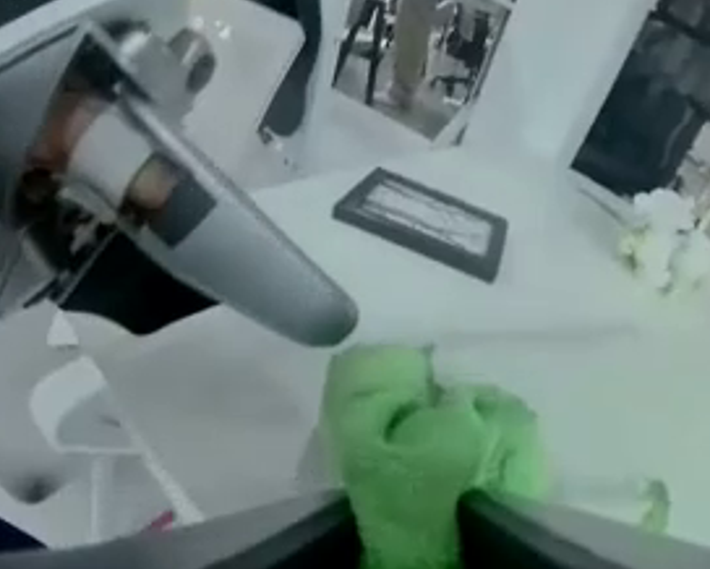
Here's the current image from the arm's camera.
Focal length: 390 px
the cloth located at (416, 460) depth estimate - 0.094 metres.
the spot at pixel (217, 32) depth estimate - 0.500 metres.
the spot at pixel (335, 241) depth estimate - 0.321 metres.
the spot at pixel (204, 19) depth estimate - 0.512 metres.
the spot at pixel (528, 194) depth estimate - 0.504 metres.
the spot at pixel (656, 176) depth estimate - 1.048 metres.
